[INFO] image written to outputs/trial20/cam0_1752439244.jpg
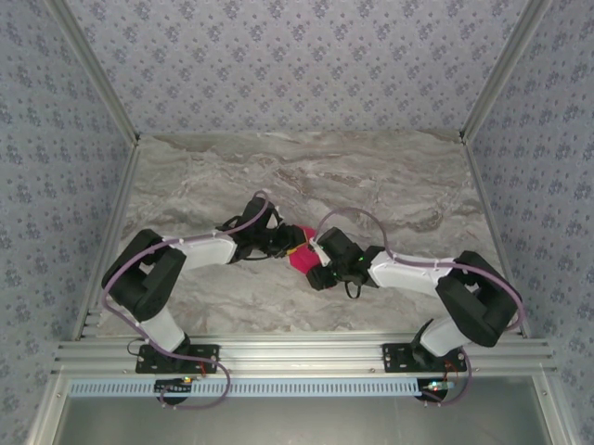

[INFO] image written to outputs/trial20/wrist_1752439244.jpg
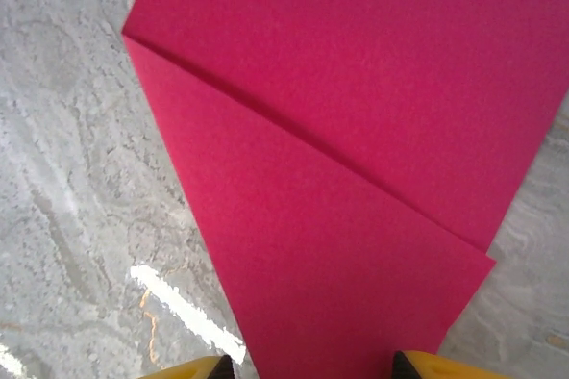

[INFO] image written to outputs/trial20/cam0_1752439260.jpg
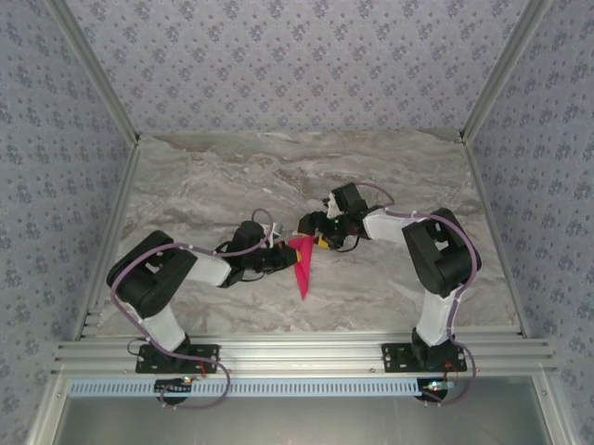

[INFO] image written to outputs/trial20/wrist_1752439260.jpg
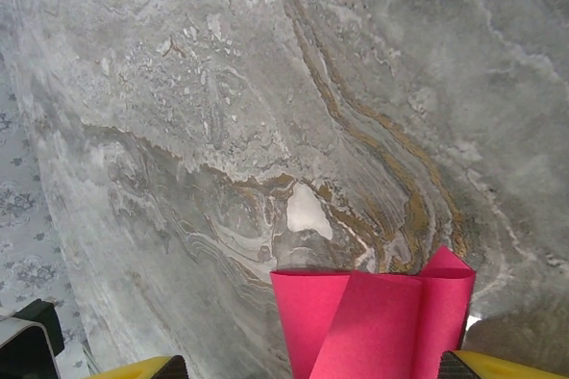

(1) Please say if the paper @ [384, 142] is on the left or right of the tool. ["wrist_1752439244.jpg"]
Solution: right
